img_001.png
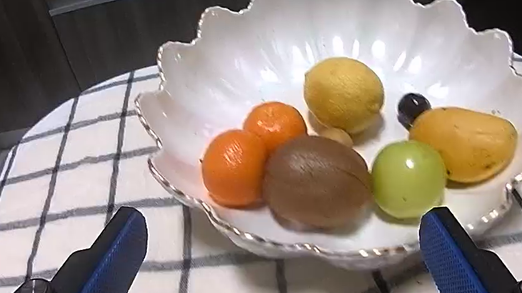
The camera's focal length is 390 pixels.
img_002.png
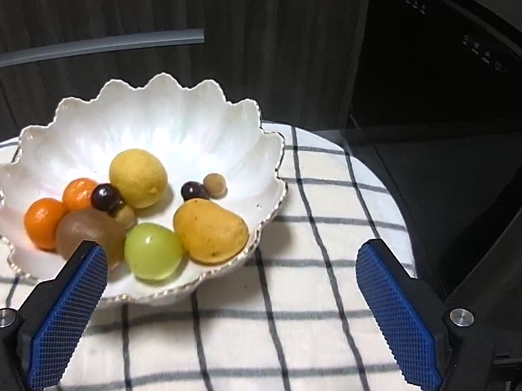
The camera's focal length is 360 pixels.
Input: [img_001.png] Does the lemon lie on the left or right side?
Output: right
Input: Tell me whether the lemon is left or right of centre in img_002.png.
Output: left
